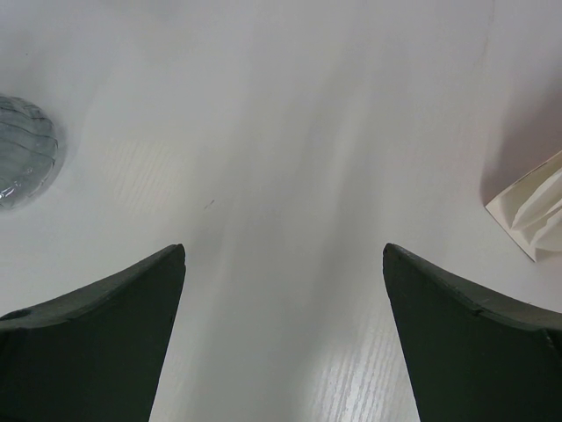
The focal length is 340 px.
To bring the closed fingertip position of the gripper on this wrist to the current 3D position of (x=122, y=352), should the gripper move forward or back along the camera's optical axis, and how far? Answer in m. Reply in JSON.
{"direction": "back", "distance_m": 0.056}

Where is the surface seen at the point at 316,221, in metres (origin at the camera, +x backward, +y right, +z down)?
(-0.269, 0.025, 0.006)

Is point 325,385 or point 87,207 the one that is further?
point 87,207

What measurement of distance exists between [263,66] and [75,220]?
212 millimetres

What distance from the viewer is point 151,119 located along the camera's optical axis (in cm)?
30.8

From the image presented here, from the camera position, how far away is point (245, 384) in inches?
9.38

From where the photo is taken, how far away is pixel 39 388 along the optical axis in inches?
2.52

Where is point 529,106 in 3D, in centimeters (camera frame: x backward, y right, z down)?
(-28.6, 20.6, -9.0)

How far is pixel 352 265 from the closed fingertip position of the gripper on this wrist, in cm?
12.2

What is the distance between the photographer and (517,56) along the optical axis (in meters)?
0.301

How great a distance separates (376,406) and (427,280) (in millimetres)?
168

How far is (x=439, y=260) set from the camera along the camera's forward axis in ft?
0.835

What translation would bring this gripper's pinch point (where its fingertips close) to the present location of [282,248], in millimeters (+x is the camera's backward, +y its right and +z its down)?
(-115, -1, 10)

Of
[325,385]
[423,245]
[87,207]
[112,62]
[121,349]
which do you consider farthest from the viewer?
[112,62]

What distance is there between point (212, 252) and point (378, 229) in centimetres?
12.9

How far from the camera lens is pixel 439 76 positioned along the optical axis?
0.300 metres

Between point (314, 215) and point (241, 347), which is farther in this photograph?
point (314, 215)

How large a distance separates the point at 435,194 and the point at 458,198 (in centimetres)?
1.8

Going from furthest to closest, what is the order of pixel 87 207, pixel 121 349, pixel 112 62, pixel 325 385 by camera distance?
pixel 112 62, pixel 87 207, pixel 325 385, pixel 121 349

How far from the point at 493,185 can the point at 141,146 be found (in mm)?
295

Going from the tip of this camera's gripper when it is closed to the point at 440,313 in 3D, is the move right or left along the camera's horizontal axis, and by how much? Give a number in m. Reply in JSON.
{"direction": "right", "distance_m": 0.044}

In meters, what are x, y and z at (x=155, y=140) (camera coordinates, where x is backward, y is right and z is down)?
(-0.301, -0.114, -0.064)

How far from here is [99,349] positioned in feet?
0.270

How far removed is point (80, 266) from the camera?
0.889ft

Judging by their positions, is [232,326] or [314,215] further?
[314,215]

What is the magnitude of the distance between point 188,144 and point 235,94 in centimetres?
6.3

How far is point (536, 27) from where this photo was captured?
309 millimetres
